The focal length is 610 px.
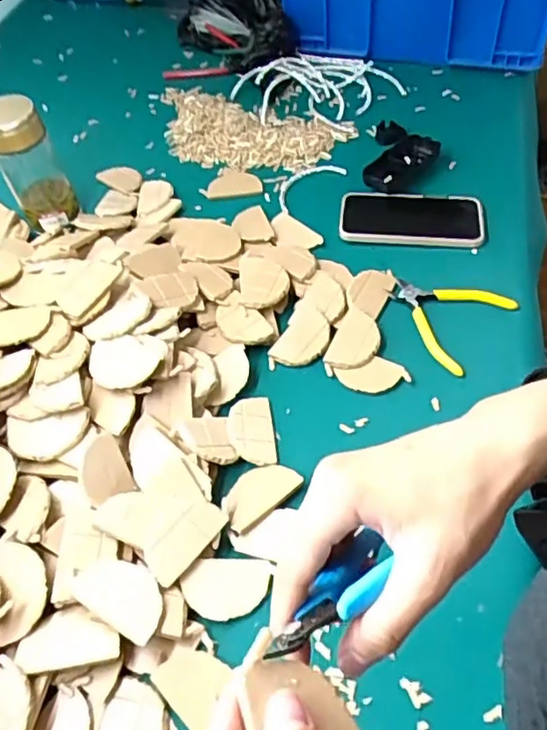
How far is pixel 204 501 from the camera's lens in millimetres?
502

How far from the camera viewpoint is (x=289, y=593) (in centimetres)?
25.9

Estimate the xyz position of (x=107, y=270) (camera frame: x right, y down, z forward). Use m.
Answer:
(-0.163, -0.094, 0.603)

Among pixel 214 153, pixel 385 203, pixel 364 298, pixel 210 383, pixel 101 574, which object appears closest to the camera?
pixel 101 574

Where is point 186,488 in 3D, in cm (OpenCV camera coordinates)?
(-7.0, 10.0, 50.5)

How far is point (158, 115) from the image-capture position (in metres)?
0.886

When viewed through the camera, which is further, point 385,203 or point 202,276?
point 385,203

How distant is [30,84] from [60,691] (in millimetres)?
860

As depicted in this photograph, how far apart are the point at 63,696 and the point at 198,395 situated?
0.245 meters

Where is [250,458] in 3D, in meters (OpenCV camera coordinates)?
(-0.020, 0.081, 0.542)

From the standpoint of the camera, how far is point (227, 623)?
0.476 meters

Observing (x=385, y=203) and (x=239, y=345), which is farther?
(x=385, y=203)

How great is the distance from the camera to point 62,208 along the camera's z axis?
752mm

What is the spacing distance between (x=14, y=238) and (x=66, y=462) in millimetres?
324

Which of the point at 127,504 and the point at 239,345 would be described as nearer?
the point at 127,504

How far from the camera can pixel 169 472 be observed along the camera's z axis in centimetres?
51.2

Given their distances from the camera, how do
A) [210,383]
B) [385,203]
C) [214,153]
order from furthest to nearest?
[214,153]
[385,203]
[210,383]

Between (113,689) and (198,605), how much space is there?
78 millimetres

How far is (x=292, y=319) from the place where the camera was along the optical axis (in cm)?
62.4

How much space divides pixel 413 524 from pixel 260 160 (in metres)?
0.642

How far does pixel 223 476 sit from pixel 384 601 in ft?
1.014

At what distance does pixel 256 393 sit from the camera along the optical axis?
0.590m

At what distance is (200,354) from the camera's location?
58.5 centimetres
